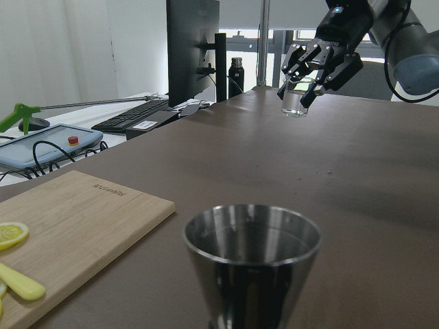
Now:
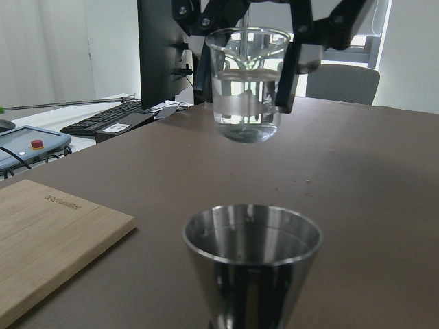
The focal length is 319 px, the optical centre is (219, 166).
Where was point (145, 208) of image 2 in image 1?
[181, 196]
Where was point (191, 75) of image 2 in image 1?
[213, 74]
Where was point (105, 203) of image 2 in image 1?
[145, 191]
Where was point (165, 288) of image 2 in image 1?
hidden
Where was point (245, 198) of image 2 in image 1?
[270, 188]
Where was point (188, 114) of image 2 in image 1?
[211, 111]
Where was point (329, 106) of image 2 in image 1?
[348, 102]
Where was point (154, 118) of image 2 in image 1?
[179, 115]
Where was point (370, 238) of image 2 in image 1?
[388, 222]
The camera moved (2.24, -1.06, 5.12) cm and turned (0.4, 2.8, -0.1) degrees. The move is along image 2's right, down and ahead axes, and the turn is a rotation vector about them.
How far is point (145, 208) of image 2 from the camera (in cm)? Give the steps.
Match in image 1: (181, 196)
Lens distortion: small
Without the rotation = (181, 196) rotated by (-0.4, -2.8, 0.1) degrees = (165, 198)
Parallax in x = 165 − 145 = 20 px
Pixels from centre = 165 − 219 = -54 px
Depth = (focal length × move right − pixels from centre × move ahead) ÷ parallax = (319 × 2.24 − (-54) × 5.12) ÷ 20 = (714.56 − (-276.48)) ÷ 20 = 991.04 ÷ 20 = 49.6 cm
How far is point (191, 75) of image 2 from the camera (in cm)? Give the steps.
Match in image 1: (213, 74)
Lens distortion: small
Without the rotation = (213, 74) rotated by (-0.4, -2.8, 0.1) degrees = (198, 76)
Parallax in x = 198 − 191 = 7 px, too small to triangulate
Depth by eye ≈ 121.5 cm
